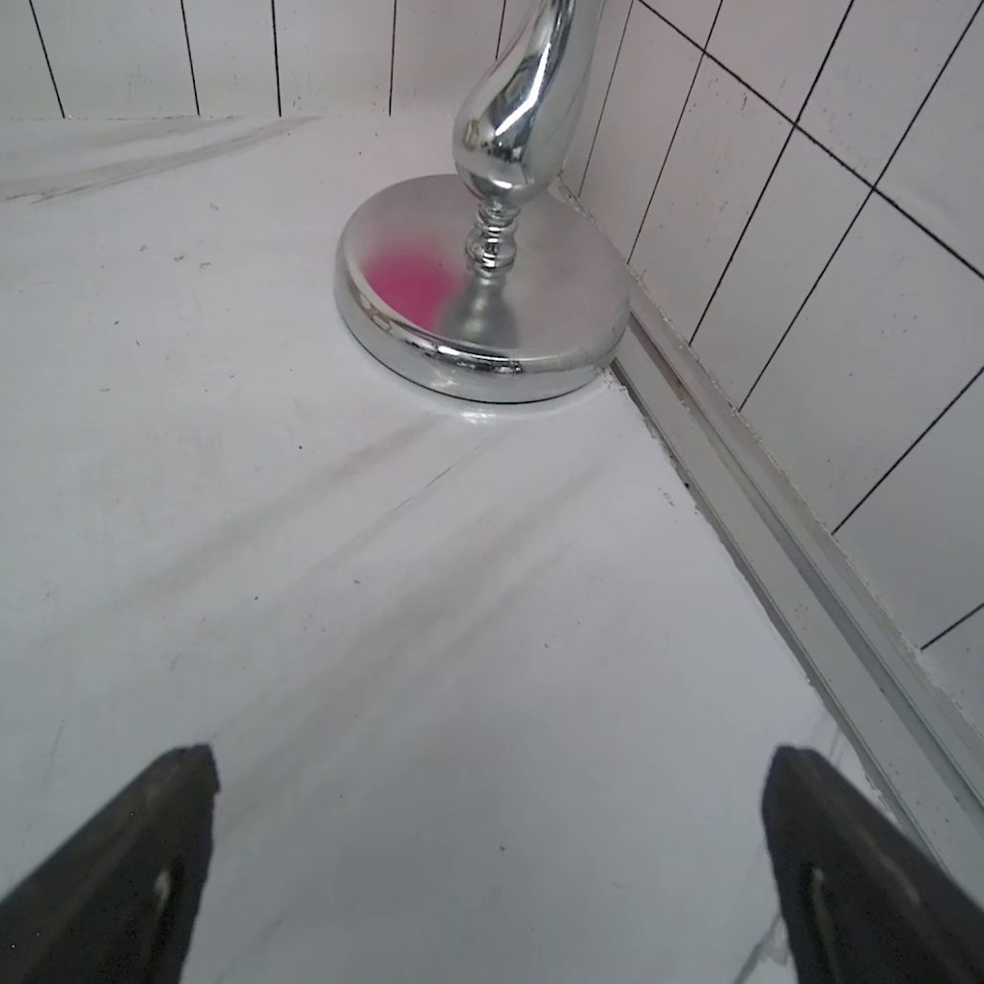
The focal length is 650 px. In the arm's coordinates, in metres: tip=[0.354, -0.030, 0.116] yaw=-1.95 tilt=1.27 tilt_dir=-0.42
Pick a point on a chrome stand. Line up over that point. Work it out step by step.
Chrome stand: at (500, 324)
Where the gripper would land: (435, 932)
Gap right in the image ≈ 0.013 m
Gap up in the image ≈ 0.212 m
Image right, in the arm's axes = (cos(yaw), sin(yaw)) = (cos(-1.95), sin(-1.95)) = (-0.370, -0.929)
Image up, in the arm's axes = (-sin(yaw), cos(yaw)) = (0.929, -0.370)
Move = gap right · image right + gap up · image up = 0.013 · (-0.370, -0.929) + 0.212 · (0.929, -0.370) = (0.192, -0.091) m
Goal = tip + move = (0.354, -0.030) + (0.192, -0.091) = (0.546, -0.121) m
Length of the move = √(0.192² + (-0.091)²) = 0.212 m
Lined up to begin with (within 0.02 m)? 0.212 ≥ 0.02, so no
